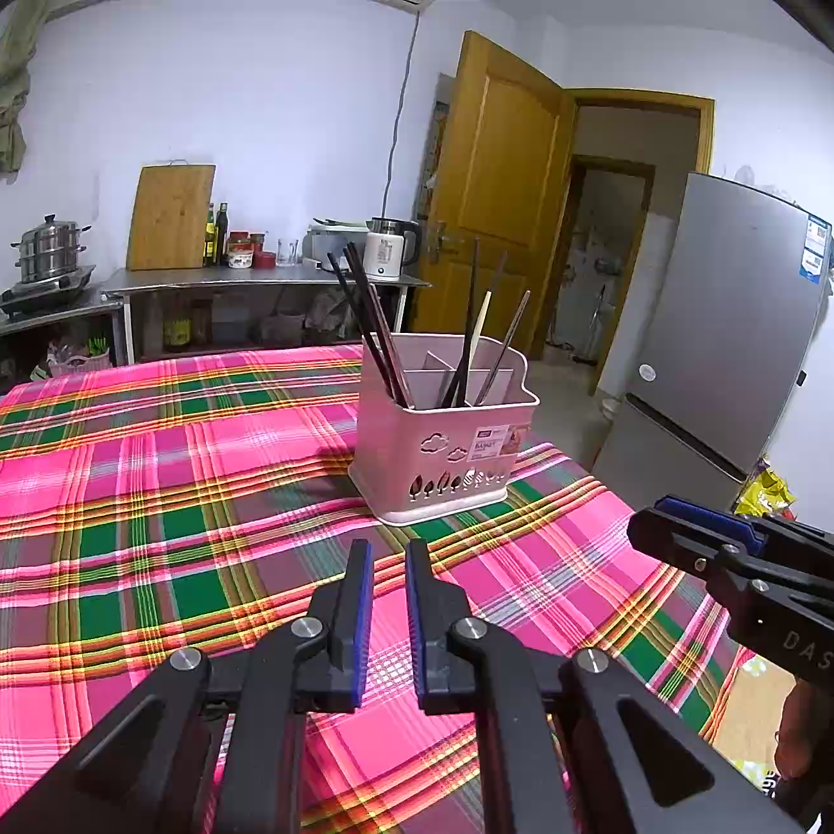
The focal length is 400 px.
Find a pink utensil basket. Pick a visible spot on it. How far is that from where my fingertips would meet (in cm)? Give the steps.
Where the fingertips would meet: pixel (392, 551), depth ~ 13.1 cm
Pink utensil basket: pixel (431, 461), depth ~ 32.0 cm
Ahead = object depth - fingertip depth = 32.0 - 13.1 = 18.9 cm
Right of the fingertips ~ 3.1 cm
Down from the fingertips ~ -2.4 cm
Distance = sqrt(ahead**2 + right**2 + down**2) = sqrt(18.9**2 + 3.1**2 + (-2.4)**2) = 19.3 cm
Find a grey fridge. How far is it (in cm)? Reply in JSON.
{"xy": [713, 415], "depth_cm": 83.5}
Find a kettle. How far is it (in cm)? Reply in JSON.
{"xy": [385, 256], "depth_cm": 131.1}
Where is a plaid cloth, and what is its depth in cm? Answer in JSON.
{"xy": [125, 516], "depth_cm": 28.1}
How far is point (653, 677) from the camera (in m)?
0.225
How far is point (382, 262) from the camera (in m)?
1.325
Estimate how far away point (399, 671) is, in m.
0.222
